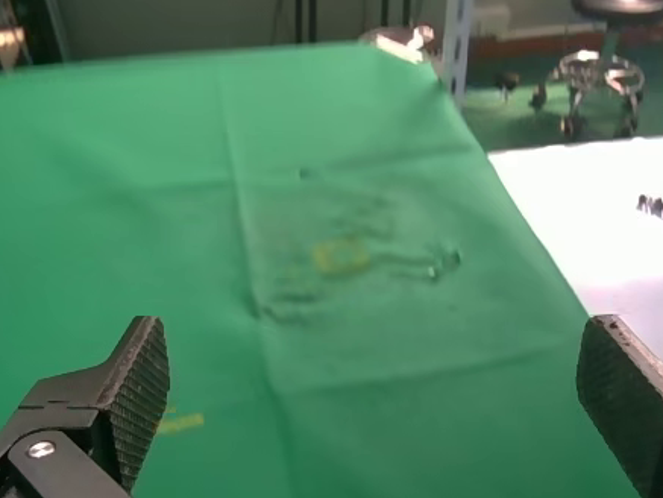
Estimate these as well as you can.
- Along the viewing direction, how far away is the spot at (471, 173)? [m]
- 0.646 m
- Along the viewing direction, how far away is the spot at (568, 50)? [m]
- 2.857 m
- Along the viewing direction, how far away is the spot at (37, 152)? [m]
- 0.680 m
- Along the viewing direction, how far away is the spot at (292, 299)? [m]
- 0.516 m
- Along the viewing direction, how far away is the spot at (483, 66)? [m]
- 2.800 m
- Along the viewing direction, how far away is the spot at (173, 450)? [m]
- 0.412 m
